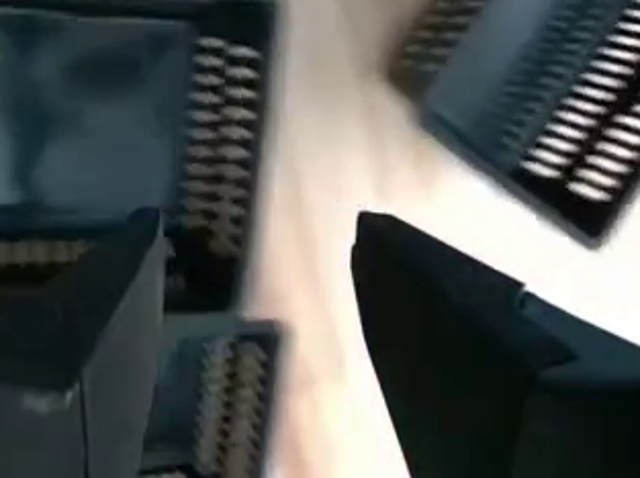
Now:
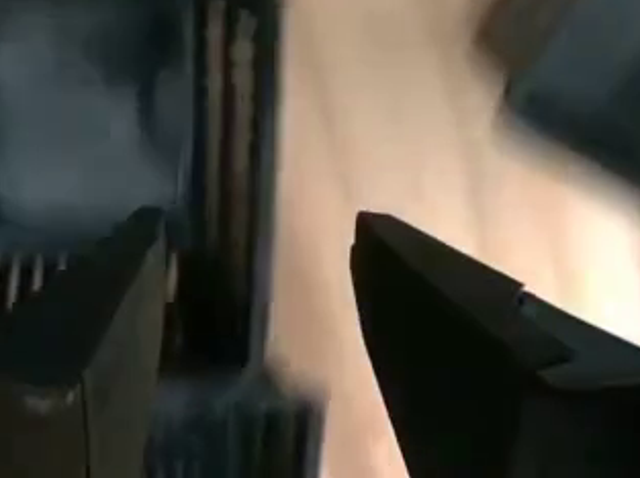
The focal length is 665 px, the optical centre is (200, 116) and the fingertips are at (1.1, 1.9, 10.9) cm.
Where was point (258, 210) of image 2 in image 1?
[247, 191]
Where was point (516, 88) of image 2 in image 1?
[416, 108]
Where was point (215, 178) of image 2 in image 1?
[206, 166]
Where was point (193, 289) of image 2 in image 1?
[183, 255]
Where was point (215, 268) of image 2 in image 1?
[203, 233]
